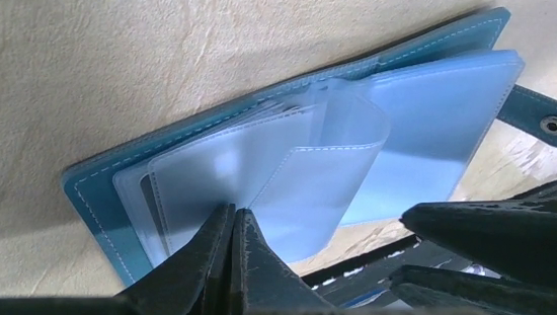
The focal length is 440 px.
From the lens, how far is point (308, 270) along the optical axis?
270 millimetres

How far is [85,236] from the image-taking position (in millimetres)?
134

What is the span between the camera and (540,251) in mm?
148

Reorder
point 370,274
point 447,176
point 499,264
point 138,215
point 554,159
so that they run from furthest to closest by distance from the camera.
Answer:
1. point 554,159
2. point 370,274
3. point 447,176
4. point 499,264
5. point 138,215

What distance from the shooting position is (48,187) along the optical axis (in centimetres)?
11.2

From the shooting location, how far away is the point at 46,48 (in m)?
0.085

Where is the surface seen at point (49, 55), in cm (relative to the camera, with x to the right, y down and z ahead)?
(-4.7, -2.1, 8.6)

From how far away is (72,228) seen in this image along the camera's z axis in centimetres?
12.9

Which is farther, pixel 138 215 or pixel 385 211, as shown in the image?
pixel 385 211

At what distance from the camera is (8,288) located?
5.21 inches

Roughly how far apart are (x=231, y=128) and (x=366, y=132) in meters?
0.046

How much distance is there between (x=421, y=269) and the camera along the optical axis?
13.9 centimetres

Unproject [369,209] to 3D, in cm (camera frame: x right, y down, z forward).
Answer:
(4.1, 2.3, 20.1)

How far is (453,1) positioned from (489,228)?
0.077m

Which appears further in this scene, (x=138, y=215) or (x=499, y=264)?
(x=499, y=264)

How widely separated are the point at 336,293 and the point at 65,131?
0.261 metres

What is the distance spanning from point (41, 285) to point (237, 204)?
7.0cm

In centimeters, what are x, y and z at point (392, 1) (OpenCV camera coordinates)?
(3.4, -4.7, 13.1)

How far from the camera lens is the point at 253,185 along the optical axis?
140 mm

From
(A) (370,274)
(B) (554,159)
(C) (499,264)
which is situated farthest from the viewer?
(B) (554,159)

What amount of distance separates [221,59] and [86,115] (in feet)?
0.119

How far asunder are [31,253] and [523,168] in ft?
1.192

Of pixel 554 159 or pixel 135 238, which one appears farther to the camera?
pixel 554 159
